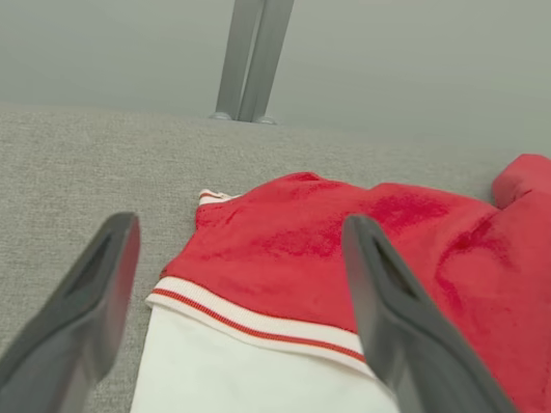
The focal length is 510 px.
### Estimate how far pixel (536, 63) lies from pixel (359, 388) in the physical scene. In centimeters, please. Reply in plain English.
Approximately 75.7 centimetres.

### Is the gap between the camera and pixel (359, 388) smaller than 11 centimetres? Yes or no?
no

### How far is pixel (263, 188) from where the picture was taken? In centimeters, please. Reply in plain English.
It's roughly 28.3 centimetres from the lens.

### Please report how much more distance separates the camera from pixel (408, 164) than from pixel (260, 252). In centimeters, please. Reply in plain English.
Depth difference is 16.3 centimetres.

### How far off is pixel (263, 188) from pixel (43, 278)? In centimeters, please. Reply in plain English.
Roughly 12.5 centimetres in a straight line.

